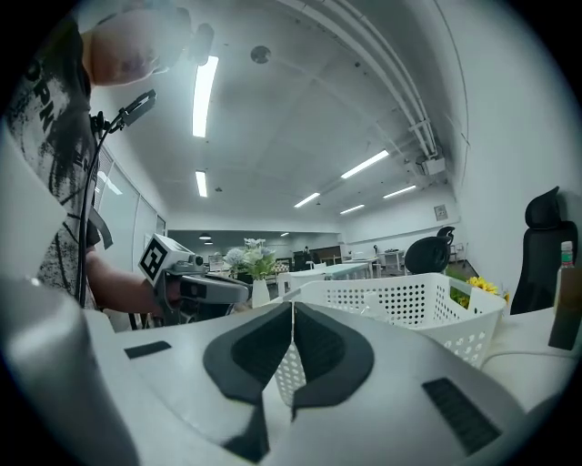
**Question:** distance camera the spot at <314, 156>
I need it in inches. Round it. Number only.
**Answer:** 138

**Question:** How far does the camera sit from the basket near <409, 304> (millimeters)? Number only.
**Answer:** 269

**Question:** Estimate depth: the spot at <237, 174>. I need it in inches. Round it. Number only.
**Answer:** 156

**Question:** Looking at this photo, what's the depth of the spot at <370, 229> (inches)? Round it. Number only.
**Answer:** 228

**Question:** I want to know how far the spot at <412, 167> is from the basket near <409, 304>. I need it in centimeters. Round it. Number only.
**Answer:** 453

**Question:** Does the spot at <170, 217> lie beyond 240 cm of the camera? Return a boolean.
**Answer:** true

